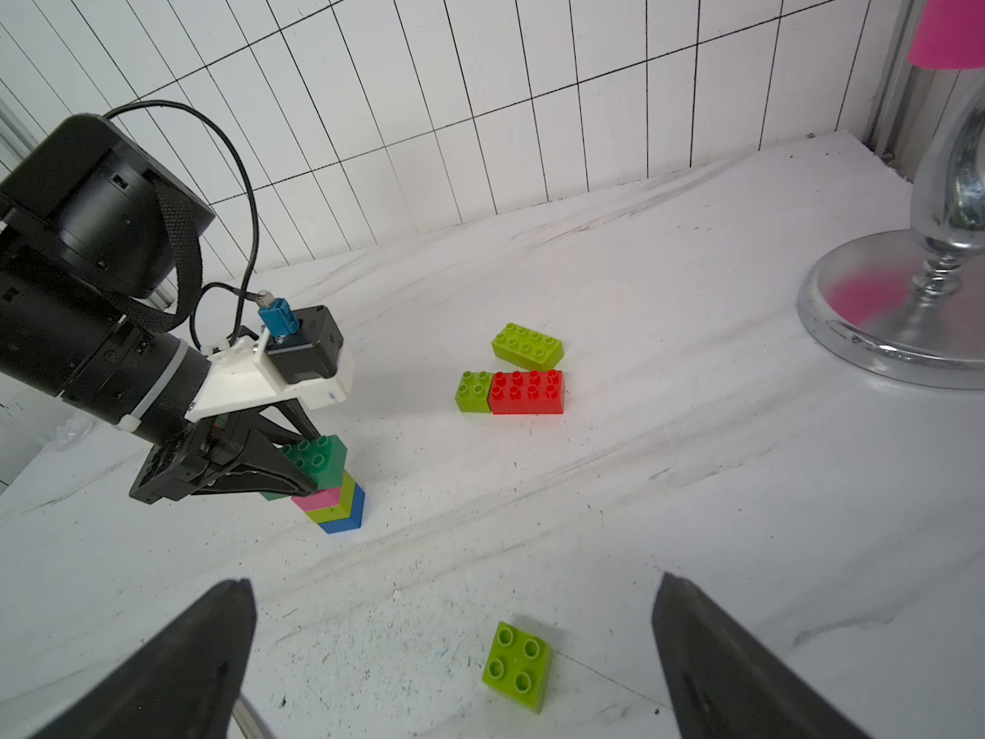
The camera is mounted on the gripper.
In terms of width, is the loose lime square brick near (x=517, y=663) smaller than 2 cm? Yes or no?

No

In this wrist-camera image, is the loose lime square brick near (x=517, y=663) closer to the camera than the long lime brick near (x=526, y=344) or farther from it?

closer

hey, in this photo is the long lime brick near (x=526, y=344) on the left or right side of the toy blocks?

right

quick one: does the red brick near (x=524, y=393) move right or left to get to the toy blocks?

left

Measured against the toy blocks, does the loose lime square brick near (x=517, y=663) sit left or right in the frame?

right

